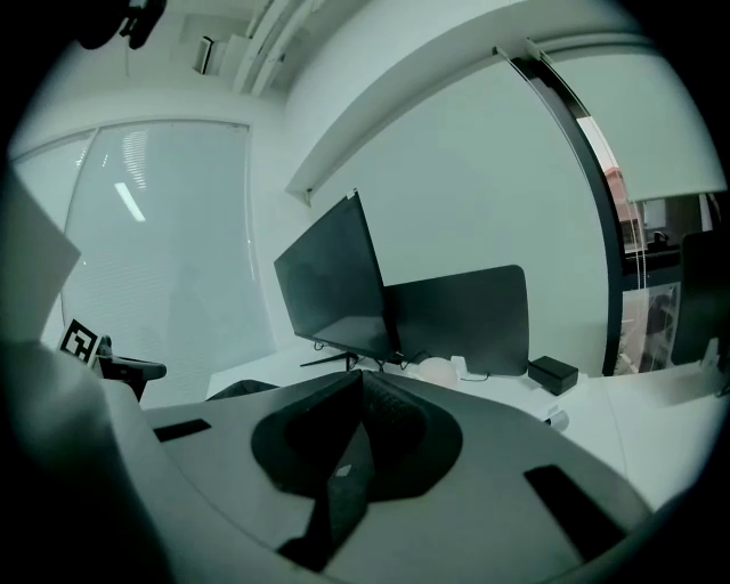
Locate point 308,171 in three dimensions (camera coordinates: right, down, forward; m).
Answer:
(-0.341, -0.710, 0.892)

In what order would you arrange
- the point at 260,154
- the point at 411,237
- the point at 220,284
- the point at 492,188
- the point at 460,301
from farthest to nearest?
the point at 260,154
the point at 220,284
the point at 411,237
the point at 492,188
the point at 460,301

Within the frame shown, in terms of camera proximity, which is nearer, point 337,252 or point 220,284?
point 337,252

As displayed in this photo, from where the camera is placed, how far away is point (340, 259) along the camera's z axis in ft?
1.263

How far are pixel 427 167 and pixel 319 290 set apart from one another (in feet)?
1.822

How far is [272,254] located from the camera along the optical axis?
36.82 inches

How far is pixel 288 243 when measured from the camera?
0.999 metres

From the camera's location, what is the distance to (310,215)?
1.097m

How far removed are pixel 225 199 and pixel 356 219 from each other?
1.013m

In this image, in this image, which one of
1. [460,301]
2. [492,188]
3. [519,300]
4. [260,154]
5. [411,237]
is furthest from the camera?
[260,154]

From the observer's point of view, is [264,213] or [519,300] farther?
[264,213]

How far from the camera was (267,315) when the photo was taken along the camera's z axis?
89.8 cm

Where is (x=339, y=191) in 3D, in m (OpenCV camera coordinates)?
(-0.140, -0.535, 0.855)

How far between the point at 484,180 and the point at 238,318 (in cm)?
121.3

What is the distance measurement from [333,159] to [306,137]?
0.692 ft

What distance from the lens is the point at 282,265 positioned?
665mm

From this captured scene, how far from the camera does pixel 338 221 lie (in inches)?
14.10

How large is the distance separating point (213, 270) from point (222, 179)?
576 mm

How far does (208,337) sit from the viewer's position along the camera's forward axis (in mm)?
688

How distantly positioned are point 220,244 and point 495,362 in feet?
4.075

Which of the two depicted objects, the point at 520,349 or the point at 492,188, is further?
the point at 492,188

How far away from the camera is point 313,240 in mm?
448

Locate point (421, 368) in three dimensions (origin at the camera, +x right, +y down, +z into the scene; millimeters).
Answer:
(85, 120, 240)
